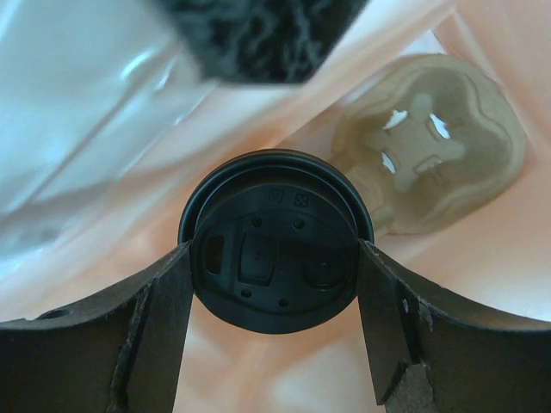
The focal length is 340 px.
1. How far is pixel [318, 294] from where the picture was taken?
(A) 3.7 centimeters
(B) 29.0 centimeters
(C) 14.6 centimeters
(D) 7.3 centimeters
(C)
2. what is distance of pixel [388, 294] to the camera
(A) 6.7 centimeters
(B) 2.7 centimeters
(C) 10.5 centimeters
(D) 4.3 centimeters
(C)
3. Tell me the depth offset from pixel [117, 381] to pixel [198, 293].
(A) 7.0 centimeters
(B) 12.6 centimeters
(A)
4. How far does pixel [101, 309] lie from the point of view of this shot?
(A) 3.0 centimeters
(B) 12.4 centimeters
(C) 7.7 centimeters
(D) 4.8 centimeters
(C)
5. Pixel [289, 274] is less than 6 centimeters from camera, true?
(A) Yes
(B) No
(B)
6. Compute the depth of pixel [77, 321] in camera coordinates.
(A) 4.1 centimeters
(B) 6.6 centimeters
(B)
